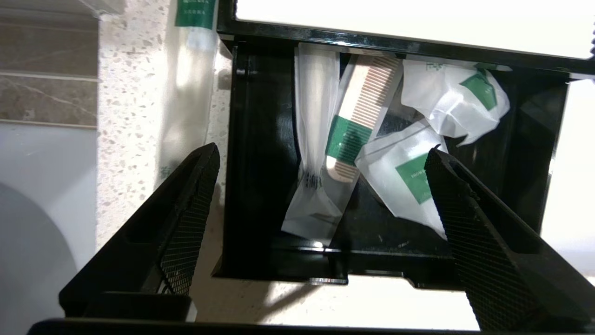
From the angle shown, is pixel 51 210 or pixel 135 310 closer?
pixel 135 310

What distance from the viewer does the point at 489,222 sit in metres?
0.09

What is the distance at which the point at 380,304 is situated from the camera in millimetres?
241

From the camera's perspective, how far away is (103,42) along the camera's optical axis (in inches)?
8.42

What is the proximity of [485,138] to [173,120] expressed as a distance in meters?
0.23

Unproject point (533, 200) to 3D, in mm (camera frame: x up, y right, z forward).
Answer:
(-21, 155, 196)

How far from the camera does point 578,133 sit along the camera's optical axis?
238mm

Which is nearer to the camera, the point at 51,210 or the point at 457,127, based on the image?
the point at 457,127

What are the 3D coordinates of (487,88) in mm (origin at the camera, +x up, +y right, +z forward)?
(51, 120, 189)

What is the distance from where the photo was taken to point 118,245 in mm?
75

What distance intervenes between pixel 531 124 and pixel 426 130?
7.0 centimetres

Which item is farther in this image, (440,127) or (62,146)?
(62,146)

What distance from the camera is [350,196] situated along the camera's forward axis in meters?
0.22

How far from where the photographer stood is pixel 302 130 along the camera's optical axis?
0.676 feet

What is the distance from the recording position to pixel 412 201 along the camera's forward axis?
0.631 feet

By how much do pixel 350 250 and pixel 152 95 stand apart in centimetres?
18.5

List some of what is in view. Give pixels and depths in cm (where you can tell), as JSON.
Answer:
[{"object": "long clear sachet", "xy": [316, 139]}, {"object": "comb sachet", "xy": [357, 125], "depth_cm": 21.0}]

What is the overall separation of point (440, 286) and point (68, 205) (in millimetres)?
495
